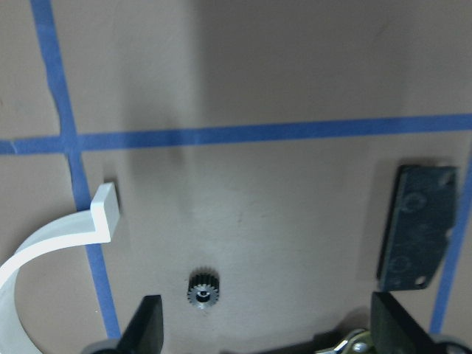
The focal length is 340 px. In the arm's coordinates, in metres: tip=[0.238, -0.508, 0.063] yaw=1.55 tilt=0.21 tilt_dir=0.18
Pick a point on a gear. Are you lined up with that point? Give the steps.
Gear: pixel (203, 285)
Spot straight below the gripper: (253, 234)
Gap right in the picture ~ -0.033 m
Gap up in the picture ~ -0.031 m
Picture right, in the arm's axes = (cos(yaw), sin(yaw)) = (cos(1.55), sin(1.55)) = (0.021, 1.000)
Picture up, in the arm's axes = (-sin(yaw), cos(yaw)) = (-1.000, 0.021)
Move = gap right * picture right + gap up * picture up = -0.033 * (0.021, 1.000) + (-0.031) * (-1.000, 0.021) = (0.030, -0.034) m
Target = tip + move = (0.238, -0.508) + (0.030, -0.034) = (0.268, -0.542) m
Length of the move = sqrt(0.030**2 + (-0.034)**2) = 0.045 m
Lined up (within 0.02 m)? 0.045 >= 0.02, so no
